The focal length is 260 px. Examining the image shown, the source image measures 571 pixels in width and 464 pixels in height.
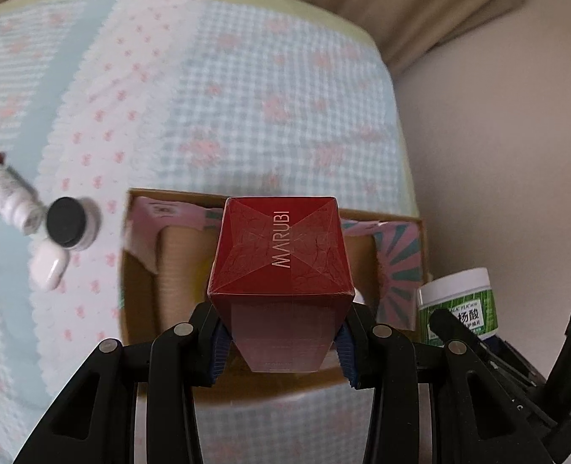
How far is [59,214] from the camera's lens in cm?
20.4

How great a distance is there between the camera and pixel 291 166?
1.269 feet

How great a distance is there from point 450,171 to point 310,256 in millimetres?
614

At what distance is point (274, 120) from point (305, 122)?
5.6 cm

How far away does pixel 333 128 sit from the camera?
0.424m

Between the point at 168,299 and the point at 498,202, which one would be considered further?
the point at 498,202

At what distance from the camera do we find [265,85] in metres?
0.384

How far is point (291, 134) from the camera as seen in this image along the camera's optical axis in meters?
0.393

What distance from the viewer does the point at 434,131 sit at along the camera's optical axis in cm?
56.4

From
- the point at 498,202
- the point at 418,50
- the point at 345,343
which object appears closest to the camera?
the point at 345,343

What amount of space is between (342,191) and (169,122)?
291mm

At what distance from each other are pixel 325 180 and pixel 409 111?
1.494 ft

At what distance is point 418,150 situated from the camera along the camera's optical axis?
61.5 cm

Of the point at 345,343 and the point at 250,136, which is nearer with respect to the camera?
the point at 345,343

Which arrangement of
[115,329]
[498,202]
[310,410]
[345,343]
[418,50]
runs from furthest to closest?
[418,50] > [498,202] > [310,410] > [115,329] > [345,343]

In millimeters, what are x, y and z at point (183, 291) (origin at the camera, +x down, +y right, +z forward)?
(73, -124, 298)

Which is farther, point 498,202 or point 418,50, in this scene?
point 418,50

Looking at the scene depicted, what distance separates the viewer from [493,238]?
1.404 ft

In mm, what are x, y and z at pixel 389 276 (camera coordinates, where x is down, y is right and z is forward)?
(62, 141, 332)

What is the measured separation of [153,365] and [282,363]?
0.250 ft

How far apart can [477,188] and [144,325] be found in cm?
64.9

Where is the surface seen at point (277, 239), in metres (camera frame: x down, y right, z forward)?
(0.002, -0.003, 0.084)

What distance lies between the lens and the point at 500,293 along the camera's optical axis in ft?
1.313
